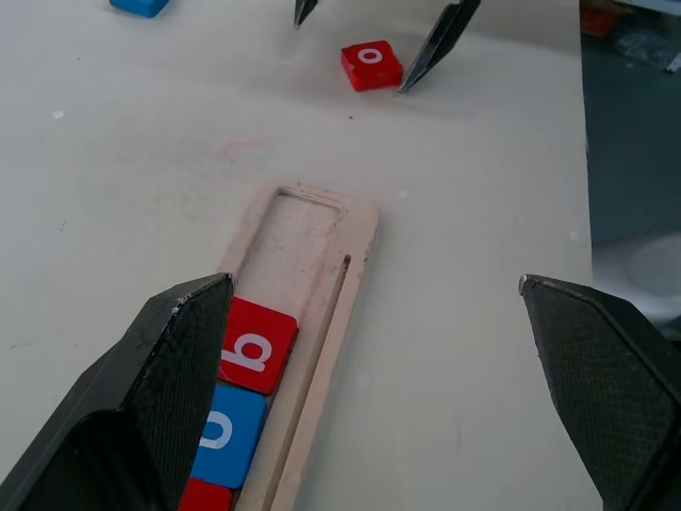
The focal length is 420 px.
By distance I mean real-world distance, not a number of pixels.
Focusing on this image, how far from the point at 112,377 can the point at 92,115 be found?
20.2 cm

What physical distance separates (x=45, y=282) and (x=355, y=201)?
0.446ft

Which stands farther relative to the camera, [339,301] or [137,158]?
[137,158]

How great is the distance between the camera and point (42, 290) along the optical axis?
0.167 metres

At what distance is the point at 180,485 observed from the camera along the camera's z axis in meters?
0.071

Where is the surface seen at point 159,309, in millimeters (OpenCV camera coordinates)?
(-32, 9, 73)

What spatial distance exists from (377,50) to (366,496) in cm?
23.4

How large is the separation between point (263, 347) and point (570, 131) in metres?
0.214

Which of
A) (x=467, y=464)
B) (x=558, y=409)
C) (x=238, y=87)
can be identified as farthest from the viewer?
(x=238, y=87)

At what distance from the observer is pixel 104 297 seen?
169mm

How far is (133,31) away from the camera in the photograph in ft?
0.808

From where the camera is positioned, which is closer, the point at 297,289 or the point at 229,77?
the point at 297,289

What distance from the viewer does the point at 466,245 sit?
7.75 inches

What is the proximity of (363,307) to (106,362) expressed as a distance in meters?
0.122

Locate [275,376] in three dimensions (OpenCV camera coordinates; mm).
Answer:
(-24, 43, 151)

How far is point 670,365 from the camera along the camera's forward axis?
0.205ft

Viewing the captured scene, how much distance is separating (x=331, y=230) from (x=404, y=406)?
8.2cm

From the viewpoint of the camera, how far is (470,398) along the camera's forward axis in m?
0.162

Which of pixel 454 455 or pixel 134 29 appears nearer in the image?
pixel 454 455

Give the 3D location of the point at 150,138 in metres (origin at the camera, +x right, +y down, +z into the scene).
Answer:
(-0.096, -0.060, 0.211)

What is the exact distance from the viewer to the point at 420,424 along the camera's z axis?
0.156 meters

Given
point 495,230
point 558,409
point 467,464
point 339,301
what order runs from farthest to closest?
point 495,230, point 339,301, point 467,464, point 558,409

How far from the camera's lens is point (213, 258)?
0.598ft
